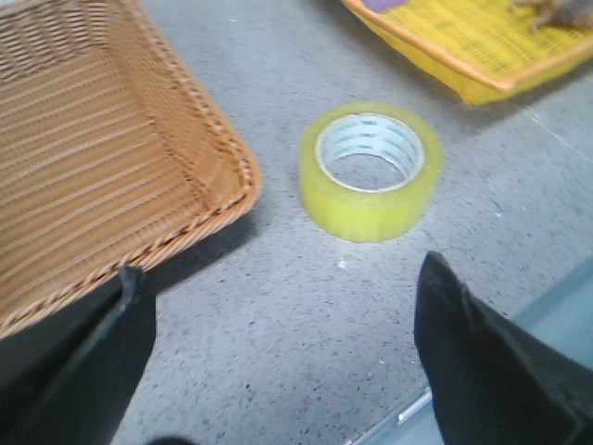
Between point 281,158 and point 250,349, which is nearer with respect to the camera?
point 250,349

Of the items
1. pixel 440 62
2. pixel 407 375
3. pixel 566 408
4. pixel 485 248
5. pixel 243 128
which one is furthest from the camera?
pixel 243 128

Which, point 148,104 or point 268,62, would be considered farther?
point 268,62

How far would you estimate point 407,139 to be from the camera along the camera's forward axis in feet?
1.20

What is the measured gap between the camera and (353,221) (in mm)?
334

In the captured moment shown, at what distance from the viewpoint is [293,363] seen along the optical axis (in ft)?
0.99

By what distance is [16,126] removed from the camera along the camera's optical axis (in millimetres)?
420

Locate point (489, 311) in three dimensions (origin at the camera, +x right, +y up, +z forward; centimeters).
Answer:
(3.6, -2.1, 8.6)

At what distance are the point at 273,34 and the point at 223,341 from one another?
35.0cm

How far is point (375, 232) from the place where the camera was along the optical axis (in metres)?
0.34

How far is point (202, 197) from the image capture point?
368 millimetres

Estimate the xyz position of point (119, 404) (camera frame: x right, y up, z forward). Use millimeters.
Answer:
(-34, -39, 89)

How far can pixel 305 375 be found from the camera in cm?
29.8

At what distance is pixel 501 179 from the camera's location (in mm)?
387

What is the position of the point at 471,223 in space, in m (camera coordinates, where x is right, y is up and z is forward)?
(0.138, -0.017, 0.362)

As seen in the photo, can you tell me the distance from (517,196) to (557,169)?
49 mm

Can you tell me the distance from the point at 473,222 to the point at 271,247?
0.529ft

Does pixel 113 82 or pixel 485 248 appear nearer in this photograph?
pixel 485 248

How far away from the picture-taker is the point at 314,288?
333mm

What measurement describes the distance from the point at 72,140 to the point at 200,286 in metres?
0.19

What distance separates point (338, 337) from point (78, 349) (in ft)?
0.83

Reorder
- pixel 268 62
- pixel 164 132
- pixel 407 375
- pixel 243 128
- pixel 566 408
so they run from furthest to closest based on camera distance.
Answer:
pixel 268 62
pixel 243 128
pixel 164 132
pixel 407 375
pixel 566 408

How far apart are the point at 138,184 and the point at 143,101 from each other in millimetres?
94
